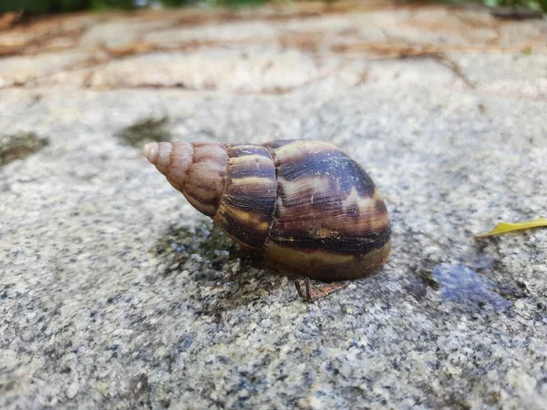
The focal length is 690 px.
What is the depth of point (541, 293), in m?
0.189
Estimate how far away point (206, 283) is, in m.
0.199
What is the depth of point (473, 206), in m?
0.224
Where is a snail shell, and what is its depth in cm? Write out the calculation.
Position in the image: (285, 202)
Edges: (145, 148), (389, 244)
Apparent span = sqrt((389 - 145)**2 + (244 - 148)**2) = 262 px
Actual span ~ 7.2 cm
Distance from the camera = focal length * actual span / apparent span = 690 * 7.2 / 262 = 19.0 cm
